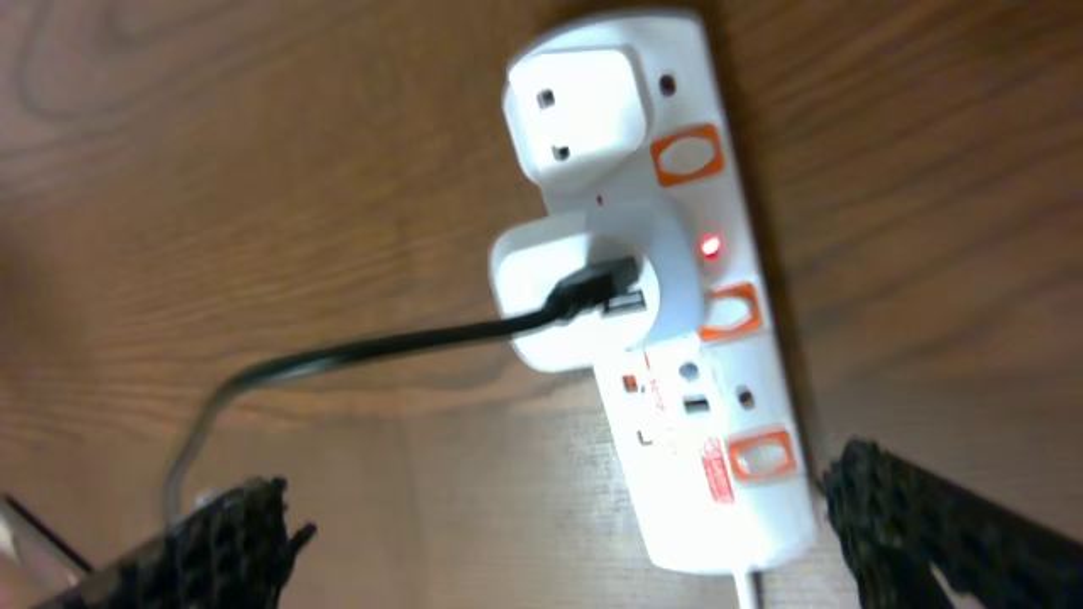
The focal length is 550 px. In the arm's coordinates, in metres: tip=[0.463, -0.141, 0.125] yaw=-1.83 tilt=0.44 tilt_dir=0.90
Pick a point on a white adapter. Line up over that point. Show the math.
White adapter: at (618, 127)
Where the gripper would land: (645, 351)
Error right in the picture ~ -0.018 m
Error up in the picture ~ 0.068 m
Picture right, in the arm's axes = (cos(yaw), sin(yaw)) = (cos(-1.83), sin(-1.83)) = (-0.256, -0.967)
Picture up, in the arm's axes = (-sin(yaw), cos(yaw)) = (0.967, -0.256)
Move = error right * picture right + error up * picture up = -0.018 * (-0.256, -0.967) + 0.068 * (0.967, -0.256) = (0.070, 0.000) m
New position = tip + move = (0.463, -0.141) + (0.070, 0.000) = (0.533, -0.141) m
Distance to move = sqrt(0.070**2 + 0.000**2) = 0.070 m
Already lined up (within 0.02 m)? 0.070 >= 0.02, so no
